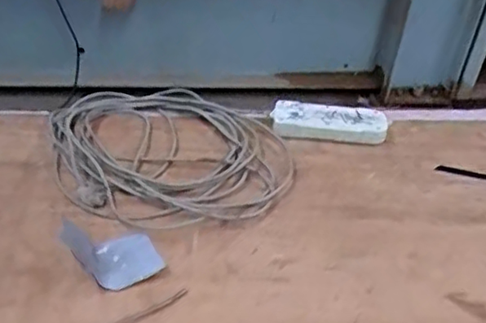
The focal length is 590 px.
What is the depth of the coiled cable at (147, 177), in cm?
102.2
